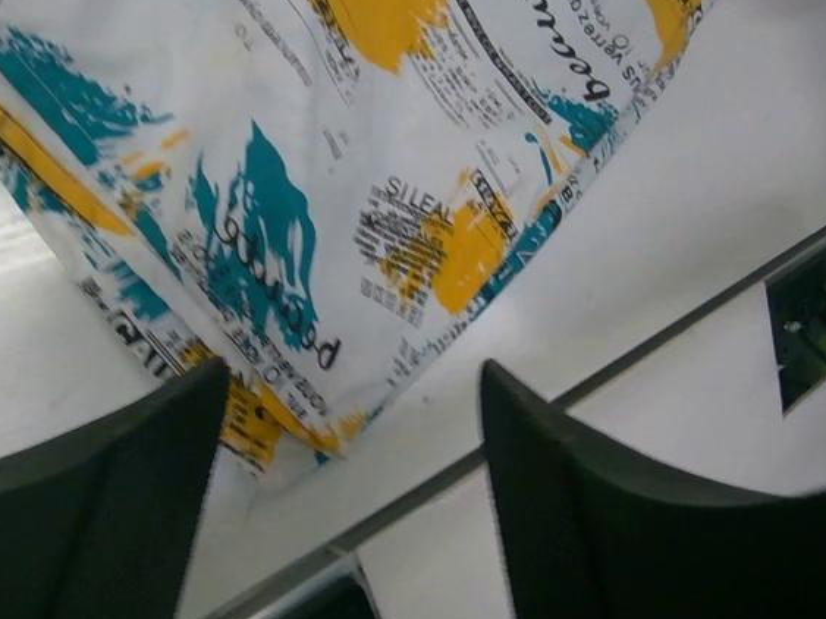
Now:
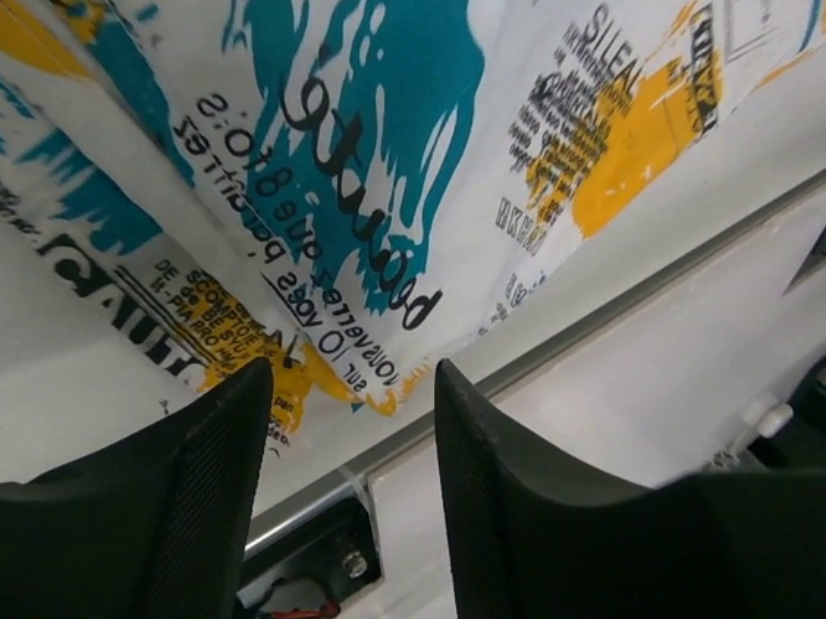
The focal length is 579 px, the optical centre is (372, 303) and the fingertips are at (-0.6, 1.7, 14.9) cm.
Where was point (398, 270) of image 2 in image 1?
[297, 317]
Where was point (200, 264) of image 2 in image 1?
[191, 328]
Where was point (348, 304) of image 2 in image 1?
[275, 344]
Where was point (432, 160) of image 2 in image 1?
[294, 247]
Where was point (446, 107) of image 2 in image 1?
[291, 219]
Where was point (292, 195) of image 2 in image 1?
[231, 281]
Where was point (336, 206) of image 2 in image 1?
[255, 283]
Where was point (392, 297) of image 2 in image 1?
[301, 337]
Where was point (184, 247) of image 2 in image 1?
[181, 317]
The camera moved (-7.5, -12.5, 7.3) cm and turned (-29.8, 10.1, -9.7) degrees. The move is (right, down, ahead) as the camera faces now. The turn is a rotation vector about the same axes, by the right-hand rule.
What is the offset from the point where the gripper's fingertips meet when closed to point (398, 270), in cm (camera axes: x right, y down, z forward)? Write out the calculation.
In image 1: (297, 317)
Lens distortion: small
Without the rotation = (297, 317) rotated by (29.8, -10.1, 9.7) degrees = (196, -43)
Disparity in y = -43 − 270 = -313 px
Pixels from centre = -43 − 303 = -346 px
Depth = (focal length × move down − pixels from centre × move ahead) / disparity = (579 × (-12.5) − (-346) × 7.3) / (-313) = (-7237.5 − (-2525.8)) / (-313) = -4711.7 / (-313) = 15.1 cm
Right of the camera = (x − centre x) × depth / focal length = (398 − 372) × 15.1 / 579 = 0.7 cm
Down from the camera = (y − centre y) × depth / focal length = (270 − 303) × 15.1 / 579 = -0.9 cm
Offset = (right, down, depth) − fingertips = (0.7, -0.9, 15.1) − (-0.6, 1.7, 14.9) = (1.3, -2.6, 0.2) cm
Would the fingertips close on that exact spot? no
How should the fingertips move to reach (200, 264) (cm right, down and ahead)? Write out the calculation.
In image 1: (191, 328)
Lens distortion: small
Without the rotation = (191, 328) rotated by (29.8, -10.1, 9.7) degrees = (60, -59)
Disparity in y = -59 − 264 = -323 px
Pixels from centre = -59 − 303 = -362 px
Depth = (focal length × move down − pixels from centre × move ahead) / disparity = (579 × (-12.5) − (-362) × 7.3) / (-323) = (-7237.5 − (-2642.6)) / (-323) = -4594.9 / (-323) = 14.2 cm
Right of the camera = (x − centre x) × depth / focal length = (200 − 372) × 14.2 / 579 = -4.2 cm
Down from the camera = (y − centre y) × depth / focal length = (264 − 303) × 14.2 / 579 = -1.0 cm
Offset = (right, down, depth) − fingertips = (-4.2, -1.0, 14.2) − (-0.6, 1.7, 14.9) = (-3.6, -2.7, -0.7) cm
Would the fingertips close on that exact spot? no
